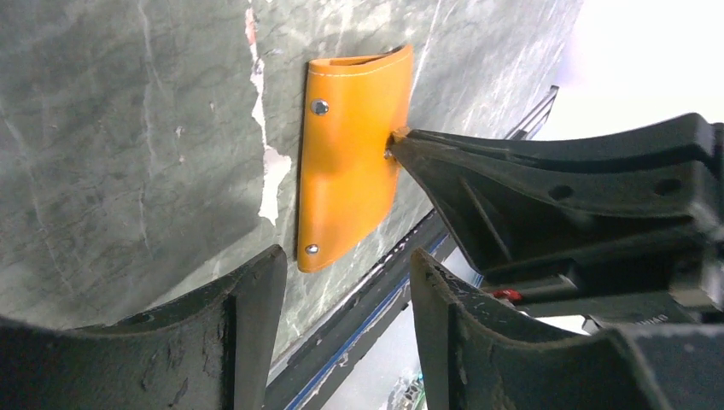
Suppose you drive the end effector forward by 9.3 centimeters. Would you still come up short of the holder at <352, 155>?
No
